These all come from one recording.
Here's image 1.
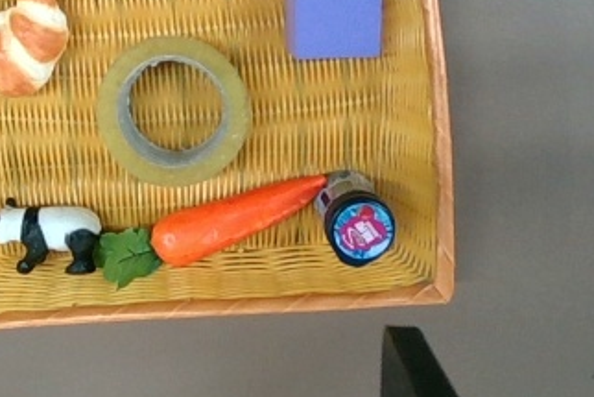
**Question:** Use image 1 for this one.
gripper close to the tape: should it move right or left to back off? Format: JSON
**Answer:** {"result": "right"}

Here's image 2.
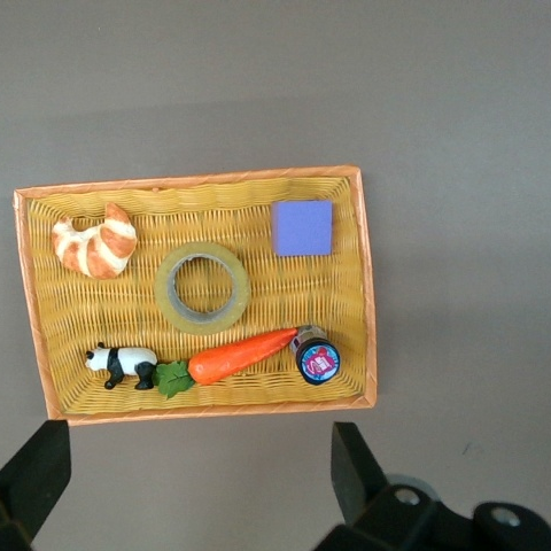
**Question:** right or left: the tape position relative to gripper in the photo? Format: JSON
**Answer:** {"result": "left"}

